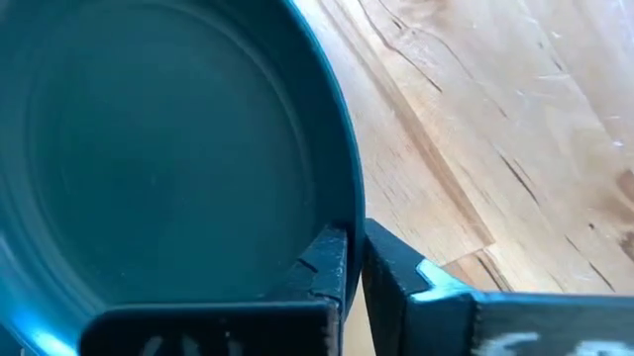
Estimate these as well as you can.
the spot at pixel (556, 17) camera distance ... 3.7 inches
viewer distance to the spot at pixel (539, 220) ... 4.2 inches
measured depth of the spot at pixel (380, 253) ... 3.1 inches
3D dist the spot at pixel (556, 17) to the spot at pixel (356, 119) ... 2.7 inches
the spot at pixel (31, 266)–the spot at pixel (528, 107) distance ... 8.4 inches
